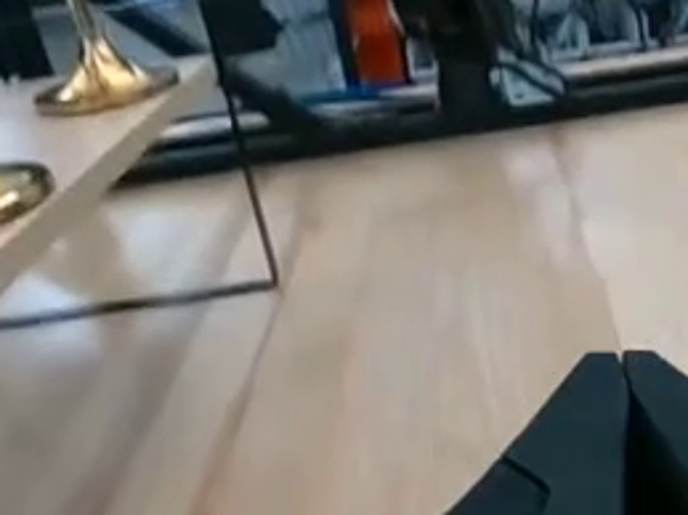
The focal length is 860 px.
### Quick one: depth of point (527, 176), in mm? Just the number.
631

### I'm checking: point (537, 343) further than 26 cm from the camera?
Yes.

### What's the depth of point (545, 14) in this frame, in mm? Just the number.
2237

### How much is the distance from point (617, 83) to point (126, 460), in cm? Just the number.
52.2

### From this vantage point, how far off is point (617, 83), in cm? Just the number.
73.4

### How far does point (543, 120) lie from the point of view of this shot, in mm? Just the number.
736

